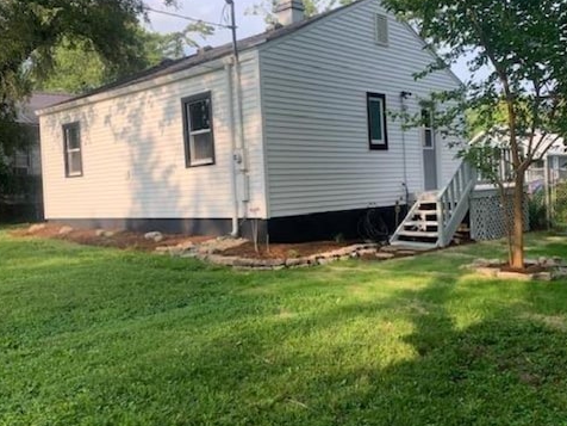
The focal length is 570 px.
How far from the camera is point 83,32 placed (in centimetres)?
1532

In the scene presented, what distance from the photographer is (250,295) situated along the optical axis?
6.05m

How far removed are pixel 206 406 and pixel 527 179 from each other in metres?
16.6

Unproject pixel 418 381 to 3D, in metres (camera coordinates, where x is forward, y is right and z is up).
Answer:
(3.44, 0.79, -0.99)

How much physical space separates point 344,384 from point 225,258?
503 cm

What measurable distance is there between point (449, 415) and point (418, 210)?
781 cm

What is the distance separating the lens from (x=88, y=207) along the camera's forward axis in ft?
44.0

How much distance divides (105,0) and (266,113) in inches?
334

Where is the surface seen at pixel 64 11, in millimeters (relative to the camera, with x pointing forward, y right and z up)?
(14727, -5778, 5321)

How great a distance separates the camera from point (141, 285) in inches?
261

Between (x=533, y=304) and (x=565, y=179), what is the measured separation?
10.2 m

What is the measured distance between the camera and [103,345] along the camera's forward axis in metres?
4.33

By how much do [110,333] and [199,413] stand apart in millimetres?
1893

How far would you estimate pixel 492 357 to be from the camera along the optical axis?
3851 millimetres

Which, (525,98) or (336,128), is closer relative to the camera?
(525,98)

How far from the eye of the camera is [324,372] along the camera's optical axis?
3.61 m

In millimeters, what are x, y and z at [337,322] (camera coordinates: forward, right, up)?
(4728, 440, -894)

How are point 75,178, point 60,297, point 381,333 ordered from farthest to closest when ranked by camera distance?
point 75,178 → point 60,297 → point 381,333

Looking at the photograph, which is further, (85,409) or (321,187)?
(321,187)

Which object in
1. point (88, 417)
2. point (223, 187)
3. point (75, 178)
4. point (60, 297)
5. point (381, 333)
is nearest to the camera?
point (88, 417)

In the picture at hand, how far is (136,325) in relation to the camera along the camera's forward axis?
16.1 ft

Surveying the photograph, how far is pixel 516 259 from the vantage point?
6785 millimetres

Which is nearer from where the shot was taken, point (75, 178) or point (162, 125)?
point (162, 125)
